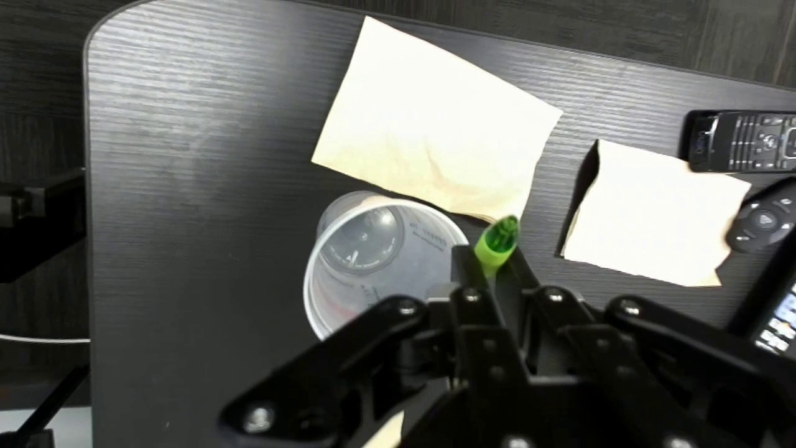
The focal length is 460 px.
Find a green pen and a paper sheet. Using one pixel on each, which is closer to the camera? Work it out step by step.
Green pen: pixel (495, 244), depth ≈ 15.2 cm
Paper sheet: pixel (435, 132), depth ≈ 33.3 cm
Comparison: 15.2 < 33.3
Closer: green pen
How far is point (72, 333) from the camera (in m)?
1.12
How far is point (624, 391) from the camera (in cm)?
8.3
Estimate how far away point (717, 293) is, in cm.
43.6
